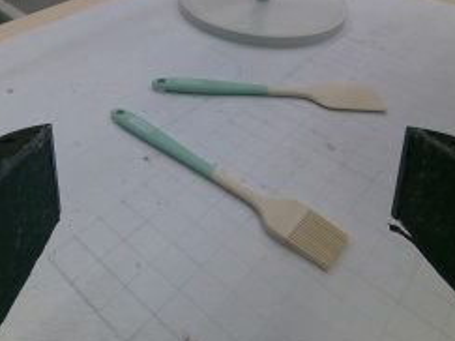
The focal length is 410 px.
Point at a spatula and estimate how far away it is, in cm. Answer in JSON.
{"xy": [294, 223], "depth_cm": 25.6}
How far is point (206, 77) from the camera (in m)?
0.39
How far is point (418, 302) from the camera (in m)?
0.23
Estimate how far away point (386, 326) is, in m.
0.22
